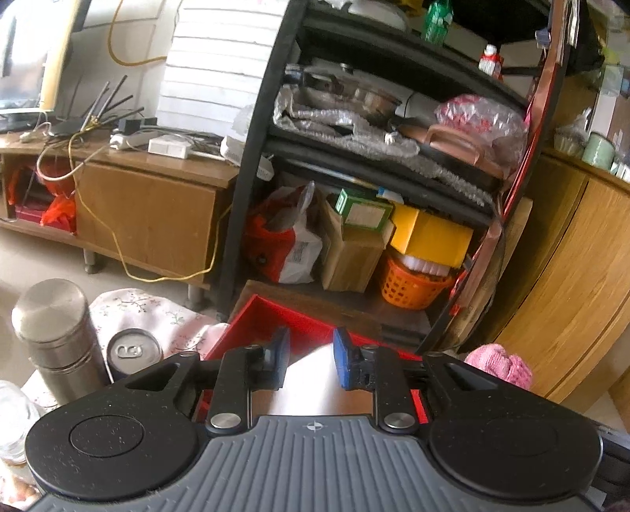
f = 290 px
**Depth of pixel [561, 269] from the viewer?**
I'd estimate 56.4 cm.

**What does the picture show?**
A black gripper in front of a red container in a cluttered room, with a loaded dark shelf rack and wooden furniture behind it.

**depth from camera for the packed black shelf rack @ [252, 158]**
52.3 cm.

**Roughly how far is the floral cloth @ [158, 315] from the packed black shelf rack @ [252, 158] in the actual scene?**
approx 32.9 cm

**Looking at this photo, what's the depth of the drink can @ [134, 351]?**
I'd estimate 21.4 cm.

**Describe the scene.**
A black gripper reaches into a cluttered room, with a red container just beyond its jaws and a metal flask and a can on a patterned cloth to the left. Behind them, a dark shelf rack holds pans, bags, boxes and an orange basket. A low wooden cabinet with cables on top stands at the left, and more wooden furniture is at the right.

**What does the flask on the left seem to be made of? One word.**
Metal

